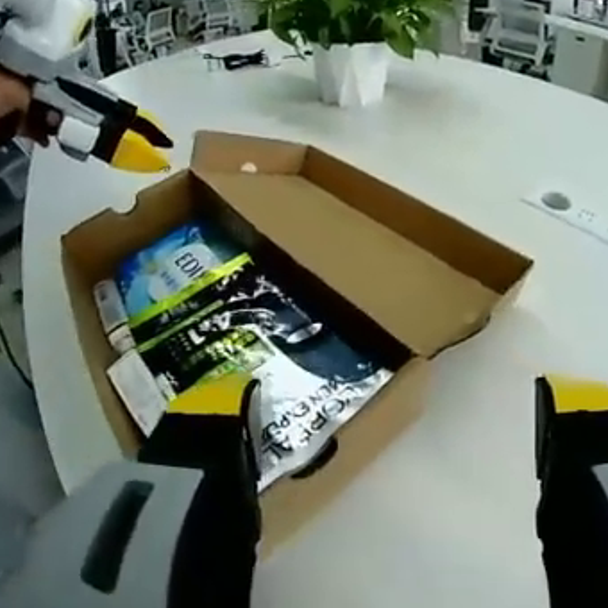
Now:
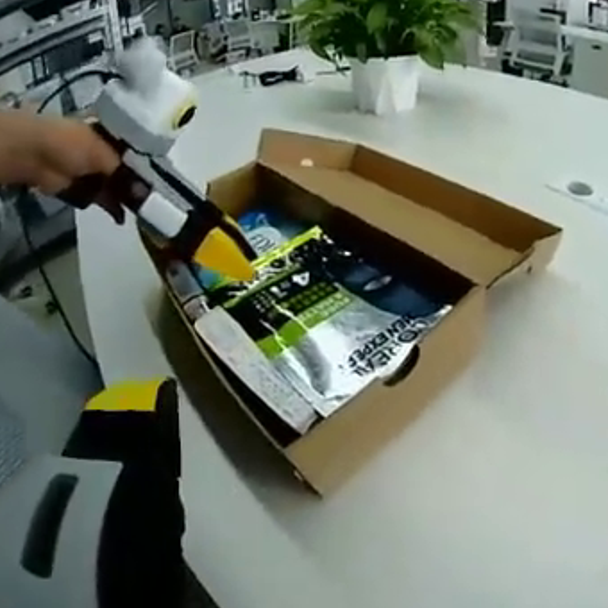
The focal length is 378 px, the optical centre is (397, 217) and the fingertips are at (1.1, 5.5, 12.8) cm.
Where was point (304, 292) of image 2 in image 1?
[223, 339]
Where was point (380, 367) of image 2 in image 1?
[298, 446]
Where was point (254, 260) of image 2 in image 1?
[178, 289]
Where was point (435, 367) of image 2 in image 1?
[362, 444]
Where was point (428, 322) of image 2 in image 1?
[357, 390]
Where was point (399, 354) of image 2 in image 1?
[318, 437]
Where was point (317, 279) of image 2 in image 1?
[238, 323]
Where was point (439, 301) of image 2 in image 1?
[374, 361]
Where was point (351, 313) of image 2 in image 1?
[270, 372]
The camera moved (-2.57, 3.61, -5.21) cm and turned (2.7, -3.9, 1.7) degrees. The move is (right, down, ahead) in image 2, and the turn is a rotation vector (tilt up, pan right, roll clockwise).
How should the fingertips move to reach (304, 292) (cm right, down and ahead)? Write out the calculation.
Same point in image 1: (223, 339)
Lens distortion: too large to triangulate
Estimated depth ≈ 27.0 cm
Right of the camera ≈ -6.8 cm
Down from the camera ≈ 5.5 cm
From the fingertips = (right, down, depth) − fingertips = (-6.8, 5.5, 27.0) − (1.1, 5.5, 12.8) = (-7.9, 0.0, 14.2) cm
Between the fingers? no
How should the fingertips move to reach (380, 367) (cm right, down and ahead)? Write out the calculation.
Same point in image 1: (298, 446)
Lens distortion: too large to triangulate
Estimated depth ≈ 21.3 cm
Right of the camera ≈ -1.0 cm
Down from the camera ≈ 8.9 cm
From the fingertips = (right, down, depth) − fingertips = (-1.0, 8.9, 21.3) − (1.1, 5.5, 12.8) = (-2.1, 3.4, 8.5) cm
Between the fingers? no
